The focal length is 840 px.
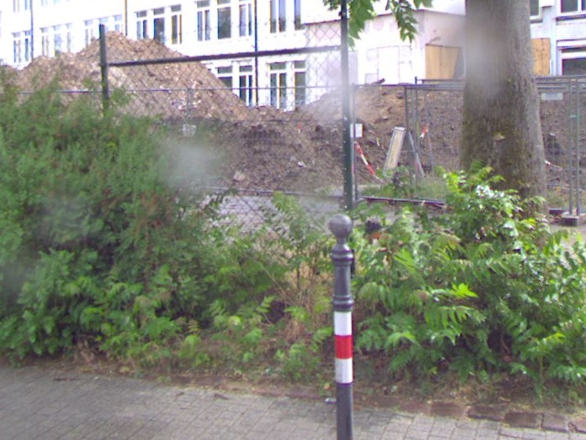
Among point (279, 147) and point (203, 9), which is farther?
point (203, 9)

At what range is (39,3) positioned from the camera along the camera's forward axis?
65.9 meters

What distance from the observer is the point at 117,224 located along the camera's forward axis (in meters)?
5.51

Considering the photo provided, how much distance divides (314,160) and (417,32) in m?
12.6

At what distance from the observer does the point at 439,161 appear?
17.1 feet

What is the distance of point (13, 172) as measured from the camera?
5.24 m

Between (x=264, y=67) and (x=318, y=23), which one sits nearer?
(x=318, y=23)

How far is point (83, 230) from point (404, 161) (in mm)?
2072

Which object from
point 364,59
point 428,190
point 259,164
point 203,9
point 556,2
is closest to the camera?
point 428,190

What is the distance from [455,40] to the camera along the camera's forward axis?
129ft

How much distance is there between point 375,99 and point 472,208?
18.5 meters

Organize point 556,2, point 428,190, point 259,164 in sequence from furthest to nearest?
1. point 556,2
2. point 259,164
3. point 428,190

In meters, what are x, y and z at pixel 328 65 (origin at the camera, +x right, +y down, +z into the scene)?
(1.73, -7.39, 41.14)

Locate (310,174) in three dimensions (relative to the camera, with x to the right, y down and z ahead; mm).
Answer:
(320, -863, 16559)

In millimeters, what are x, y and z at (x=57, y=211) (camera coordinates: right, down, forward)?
(-1504, -48, 5239)

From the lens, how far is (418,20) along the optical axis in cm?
445

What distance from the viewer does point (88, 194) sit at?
541 centimetres

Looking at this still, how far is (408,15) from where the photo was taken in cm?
446

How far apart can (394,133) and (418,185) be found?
10.1 metres

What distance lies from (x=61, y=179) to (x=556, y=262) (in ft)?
18.4

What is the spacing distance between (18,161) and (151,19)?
53000 millimetres

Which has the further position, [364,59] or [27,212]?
[364,59]

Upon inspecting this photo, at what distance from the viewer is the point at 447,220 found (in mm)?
5132
